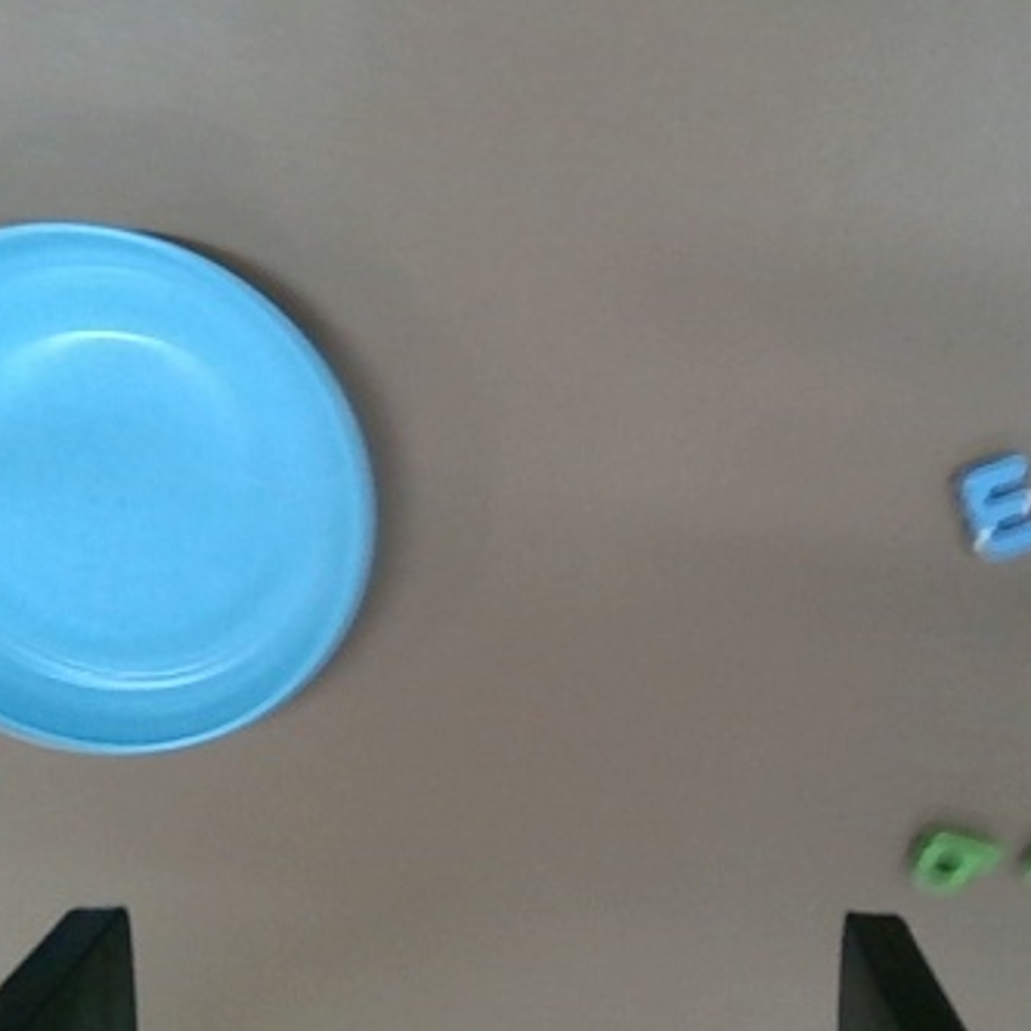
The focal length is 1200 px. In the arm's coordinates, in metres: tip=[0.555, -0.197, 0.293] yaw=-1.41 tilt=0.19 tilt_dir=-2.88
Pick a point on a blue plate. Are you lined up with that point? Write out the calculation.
Blue plate: at (91, 490)
Going straight down, the gripper lands at: (516, 471)
Gap right in the image ≈ -0.159 m
Gap up in the image ≈ -0.003 m
Image right, in the arm's axes = (cos(yaw), sin(yaw)) = (cos(-1.41), sin(-1.41)) = (0.160, -0.987)
Image up, in the arm's axes = (-sin(yaw), cos(yaw)) = (0.987, 0.160)
Move = gap right · image right + gap up · image up = -0.159 · (0.160, -0.987) + (-0.003) · (0.987, 0.160) = (-0.028, 0.156) m
New position = tip + move = (0.555, -0.197) + (-0.028, 0.156) = (0.527, -0.041) m
Distance to move = √((-0.028)² + 0.156²) = 0.158 m
Lined up (within 0.02 m)? 0.158 ≥ 0.02, so no
